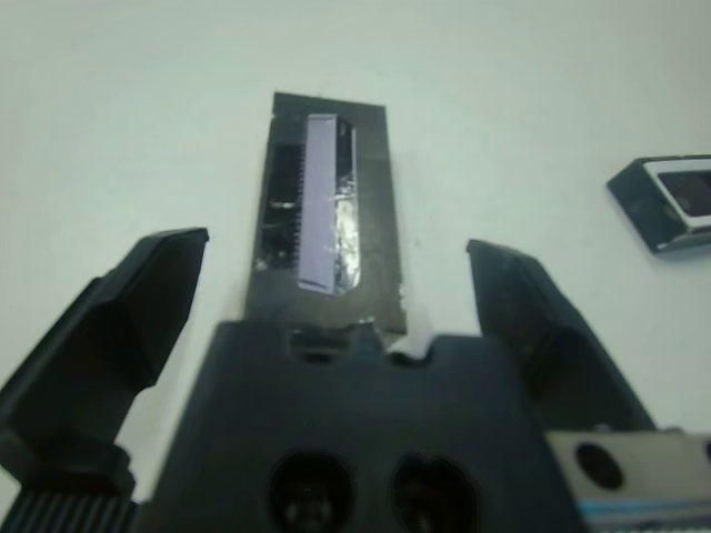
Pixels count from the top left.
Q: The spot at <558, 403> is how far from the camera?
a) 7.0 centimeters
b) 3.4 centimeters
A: a) 7.0 centimeters
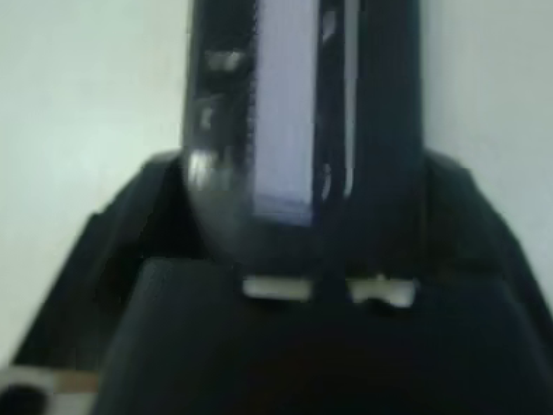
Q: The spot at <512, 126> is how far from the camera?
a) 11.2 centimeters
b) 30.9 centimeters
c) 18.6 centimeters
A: a) 11.2 centimeters
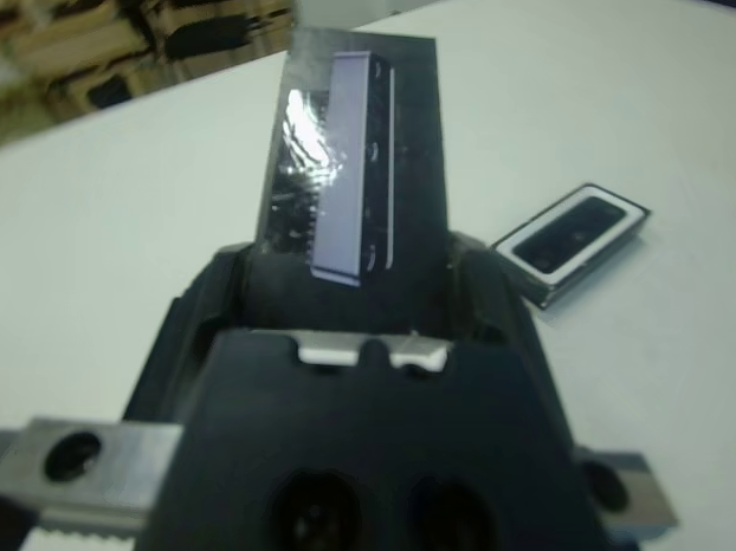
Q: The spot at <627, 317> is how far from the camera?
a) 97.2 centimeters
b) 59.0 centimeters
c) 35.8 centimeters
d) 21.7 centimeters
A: d) 21.7 centimeters
